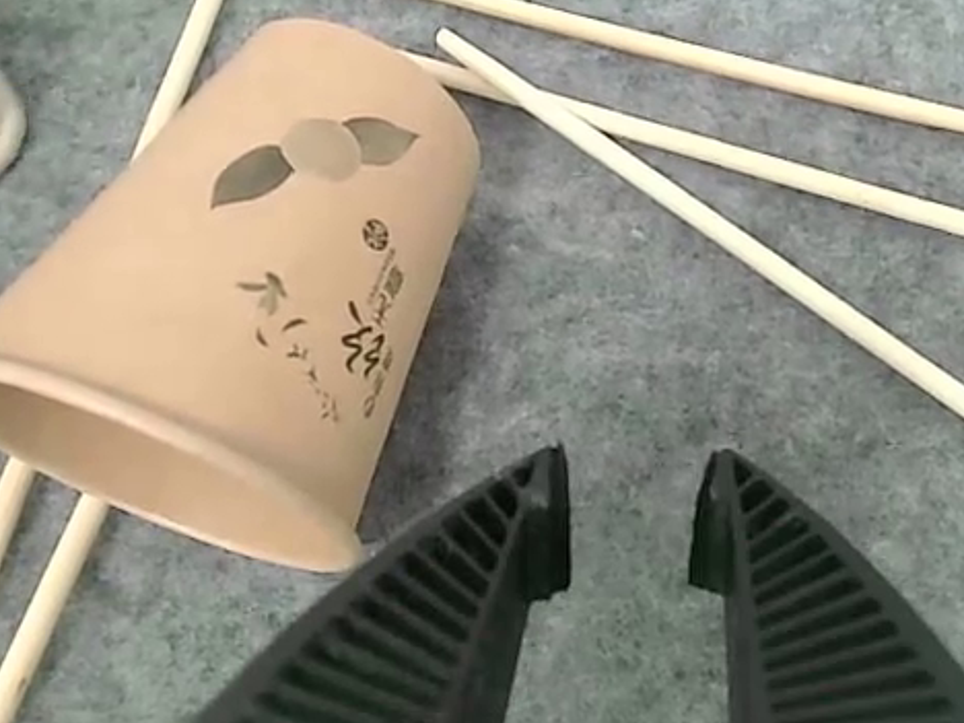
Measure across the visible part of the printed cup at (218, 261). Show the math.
Real size ≈ 9.7 cm
Edge pixels: (139, 515), (293, 22)
Size in the image = √((293 - 139)² + (515 - 22)²) = 516 px
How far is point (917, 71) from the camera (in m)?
0.230
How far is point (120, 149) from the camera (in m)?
0.232
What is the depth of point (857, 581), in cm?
10.1
